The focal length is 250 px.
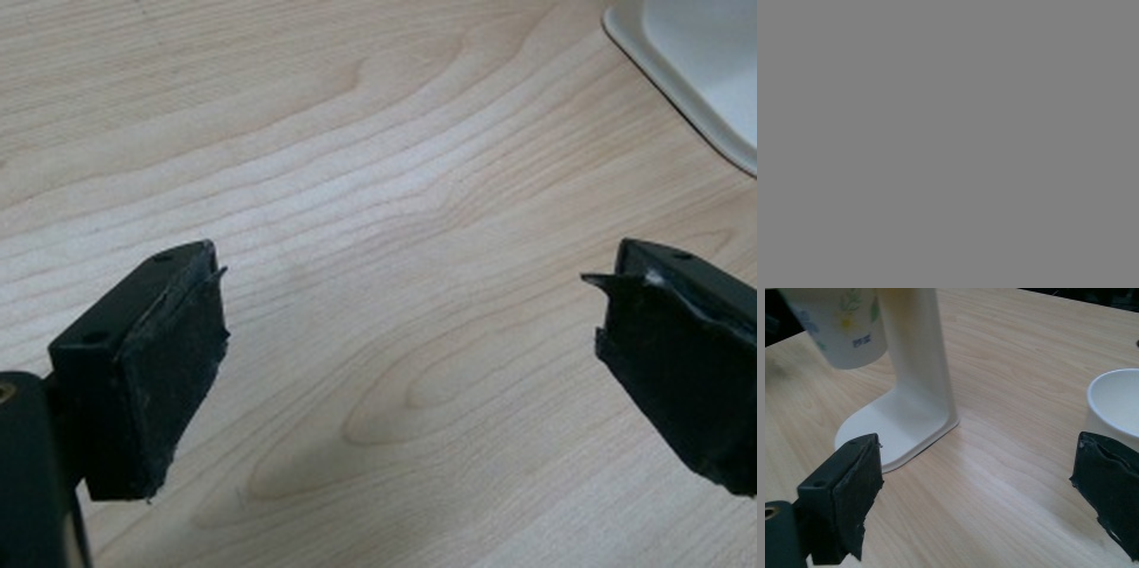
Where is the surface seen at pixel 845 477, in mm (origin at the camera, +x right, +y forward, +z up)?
(-30, 71, -14)

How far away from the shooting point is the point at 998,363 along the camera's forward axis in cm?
35.5

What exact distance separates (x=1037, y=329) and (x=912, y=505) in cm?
34.0

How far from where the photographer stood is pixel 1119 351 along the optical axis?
33.8cm

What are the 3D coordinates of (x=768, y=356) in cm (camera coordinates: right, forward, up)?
(-34.0, 47.1, 13.4)

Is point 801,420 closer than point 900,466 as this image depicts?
No

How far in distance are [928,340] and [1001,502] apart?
5.91 inches

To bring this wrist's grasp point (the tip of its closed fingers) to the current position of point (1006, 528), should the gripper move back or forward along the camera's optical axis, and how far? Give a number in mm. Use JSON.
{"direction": "forward", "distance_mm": 86}

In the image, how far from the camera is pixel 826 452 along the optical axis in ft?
0.924

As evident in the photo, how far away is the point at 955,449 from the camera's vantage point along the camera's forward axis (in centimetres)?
26.0

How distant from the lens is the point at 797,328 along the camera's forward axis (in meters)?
0.541

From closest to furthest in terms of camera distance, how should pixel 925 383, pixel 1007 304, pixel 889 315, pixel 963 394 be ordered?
pixel 889 315 → pixel 925 383 → pixel 963 394 → pixel 1007 304

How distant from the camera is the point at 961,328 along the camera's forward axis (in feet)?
1.454

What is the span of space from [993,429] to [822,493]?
223 millimetres

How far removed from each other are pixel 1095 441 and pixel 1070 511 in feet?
0.458

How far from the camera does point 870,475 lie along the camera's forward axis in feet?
0.290

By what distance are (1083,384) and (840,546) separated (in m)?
0.313

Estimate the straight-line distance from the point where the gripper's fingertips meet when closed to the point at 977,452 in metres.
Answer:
0.144

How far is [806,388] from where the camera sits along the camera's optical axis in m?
0.379

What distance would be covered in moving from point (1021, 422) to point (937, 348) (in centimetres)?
12.2

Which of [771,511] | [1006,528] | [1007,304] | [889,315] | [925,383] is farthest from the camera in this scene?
[1007,304]

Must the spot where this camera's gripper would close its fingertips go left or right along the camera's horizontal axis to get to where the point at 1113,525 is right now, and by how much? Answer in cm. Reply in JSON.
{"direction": "right", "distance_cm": 3.9}

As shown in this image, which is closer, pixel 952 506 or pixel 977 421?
pixel 952 506

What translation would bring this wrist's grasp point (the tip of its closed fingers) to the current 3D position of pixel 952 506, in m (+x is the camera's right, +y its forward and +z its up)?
(-0.010, 0.105, -0.059)

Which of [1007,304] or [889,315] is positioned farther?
[1007,304]

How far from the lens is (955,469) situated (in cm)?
24.3

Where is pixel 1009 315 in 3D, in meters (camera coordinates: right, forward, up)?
(0.104, 0.453, 0.202)
